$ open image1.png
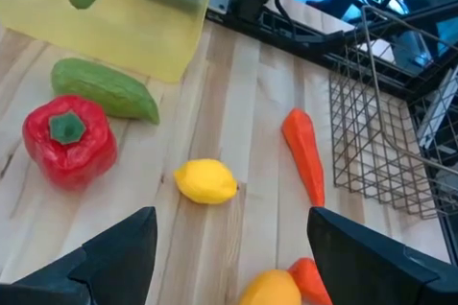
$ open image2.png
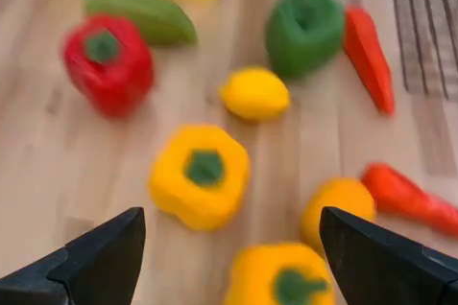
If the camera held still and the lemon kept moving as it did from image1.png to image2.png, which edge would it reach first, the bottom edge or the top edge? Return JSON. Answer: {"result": "the top edge"}
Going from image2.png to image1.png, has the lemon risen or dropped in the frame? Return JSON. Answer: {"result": "dropped"}
